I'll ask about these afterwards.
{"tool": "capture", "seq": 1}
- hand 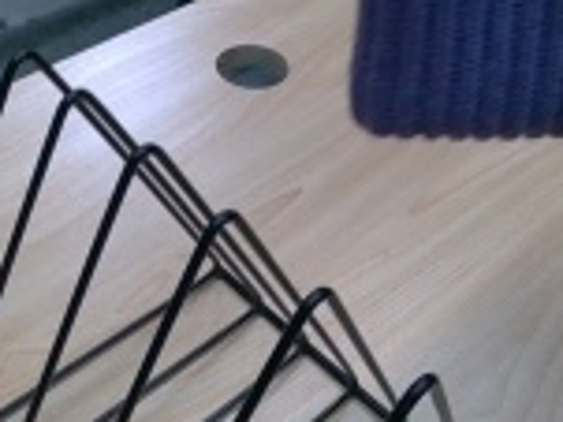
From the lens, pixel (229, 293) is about 40.7 centimetres away.
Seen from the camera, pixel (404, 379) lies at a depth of 38.4 centimetres.
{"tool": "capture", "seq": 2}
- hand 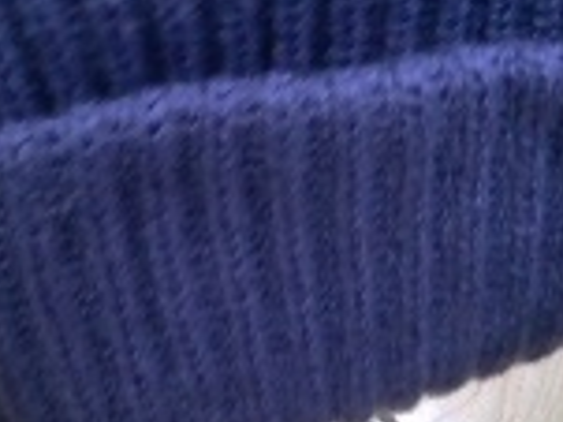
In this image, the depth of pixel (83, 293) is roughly 9.7 centimetres.
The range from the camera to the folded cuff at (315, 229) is 10.1 centimetres.
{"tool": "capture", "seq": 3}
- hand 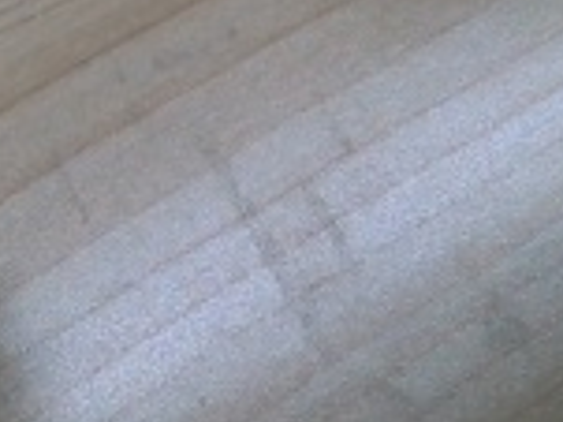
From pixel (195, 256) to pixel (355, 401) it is 2.8 centimetres.
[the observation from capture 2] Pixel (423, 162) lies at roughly 10.0 centimetres from the camera.
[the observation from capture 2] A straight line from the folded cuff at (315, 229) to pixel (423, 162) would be 1.5 centimetres long.
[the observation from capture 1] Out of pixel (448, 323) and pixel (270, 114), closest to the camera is pixel (448, 323).
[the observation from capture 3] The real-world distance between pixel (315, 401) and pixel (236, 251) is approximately 2.2 centimetres.
